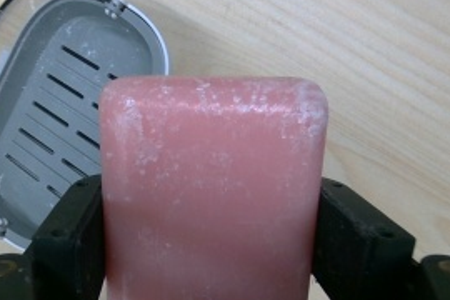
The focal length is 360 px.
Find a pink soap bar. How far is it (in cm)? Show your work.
Pixel: (212, 140)
Edges: (105, 224), (314, 224)
Size in the image = 314 - 105 = 209 px
Physical size ~ 4.9 cm
Depth = focal length * physical size / size in the image = 360 * 4.9 / 209 = 8.4 cm
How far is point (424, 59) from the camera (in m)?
0.20
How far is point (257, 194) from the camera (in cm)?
8.1
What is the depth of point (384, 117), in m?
0.21
